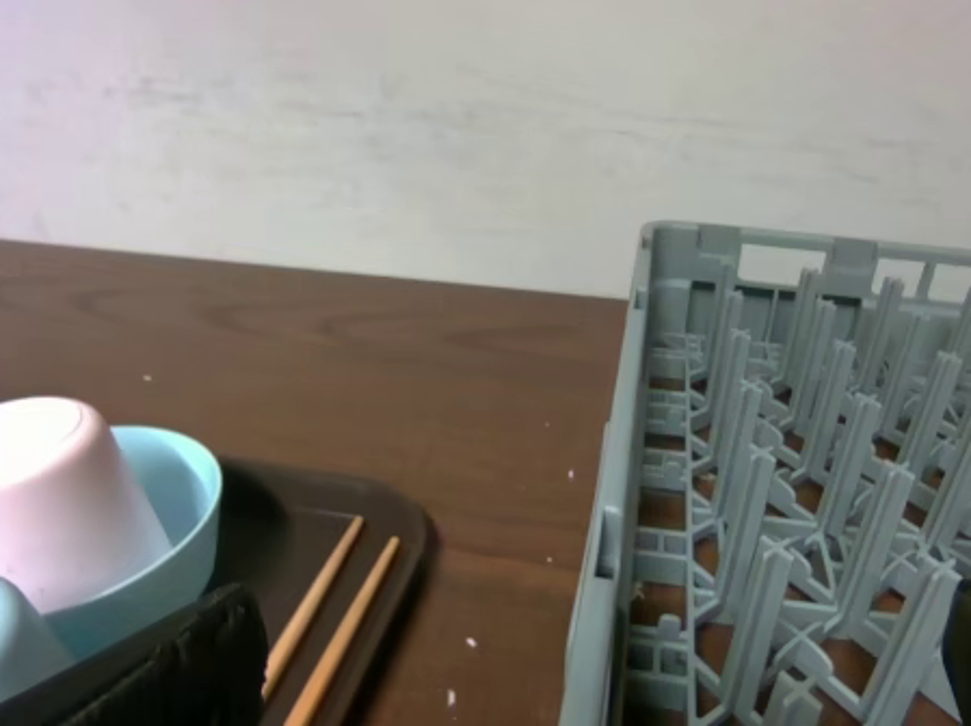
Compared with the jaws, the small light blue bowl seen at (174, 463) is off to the left.
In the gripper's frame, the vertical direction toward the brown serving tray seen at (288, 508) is down.
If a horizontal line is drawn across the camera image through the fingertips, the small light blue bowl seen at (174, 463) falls above it.
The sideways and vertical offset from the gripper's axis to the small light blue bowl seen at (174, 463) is 196 millimetres left and 98 millimetres down.
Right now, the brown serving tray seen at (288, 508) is 301 millimetres from the gripper tips.
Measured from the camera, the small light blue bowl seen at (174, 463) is 327 millimetres away.
